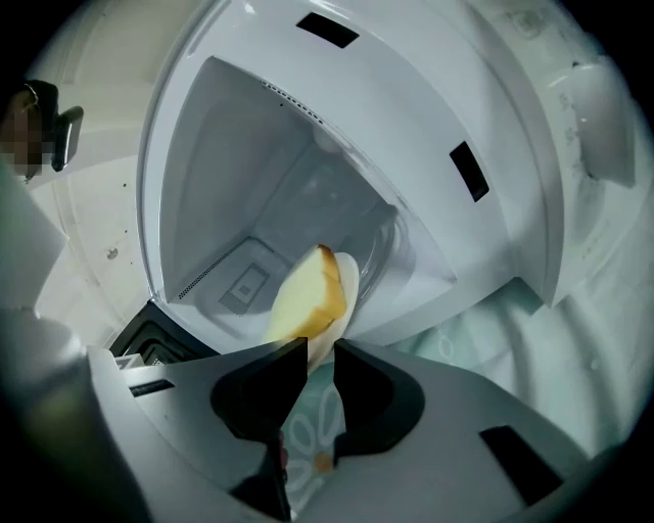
[request] What is the depth value of pixel (374, 264), in cm? Leave out the unit.
[reply] 14.8
[request] Going by depth from the camera, is pixel (234, 332) the nearer one relative to pixel (227, 266)? True or false?
[reply] true
[request] Does pixel (334, 334) lie beyond 9 centimetres of the camera? True or false?
[reply] true
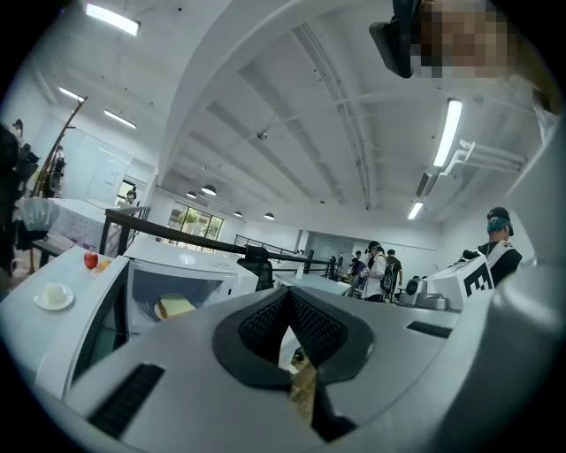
[request] What is the depth value of pixel (261, 276), in cm? Leave out the unit.
[reply] 133.7
[request] Going by depth from the camera, is pixel (286, 244) the nearer one relative to the white box-shaped microwave at (187, 264)? True or false?
[reply] false
[request] Does pixel (271, 207) lie beyond 400 centimetres of the camera? True or false?
[reply] true
